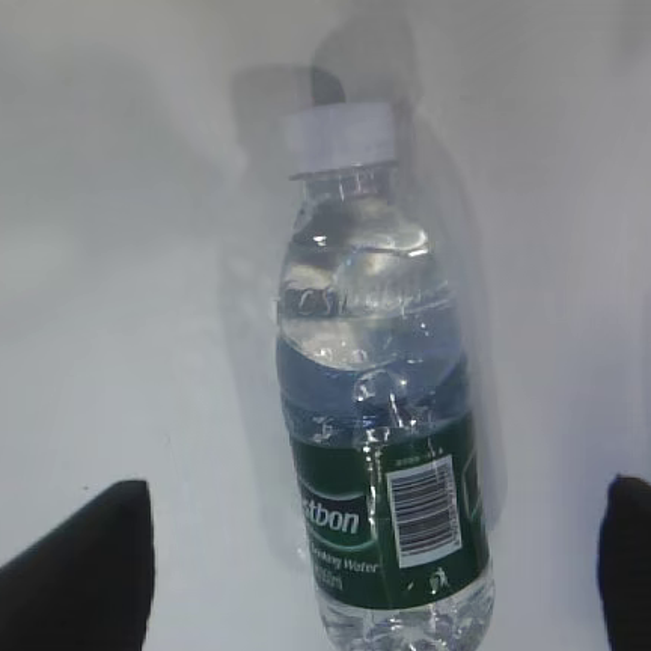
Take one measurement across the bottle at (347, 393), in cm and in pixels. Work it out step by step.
True size: about 5.5 cm
Edges: (283, 403), (467, 377)
Size in the image = sqrt((467 - 283)^2 + (403 - 377)^2) = 186 px
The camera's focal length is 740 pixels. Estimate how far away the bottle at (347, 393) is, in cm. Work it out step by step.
Distance from the camera = focal length * true size / size in the image = 740 * 5.5 / 186 = 21.9 cm
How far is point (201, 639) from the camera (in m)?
0.291
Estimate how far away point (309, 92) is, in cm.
23.8
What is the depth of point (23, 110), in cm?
23.6
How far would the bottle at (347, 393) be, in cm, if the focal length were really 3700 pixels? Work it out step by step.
Distance from the camera = focal length * true size / size in the image = 3700 * 5.5 / 186 = 109.4 cm
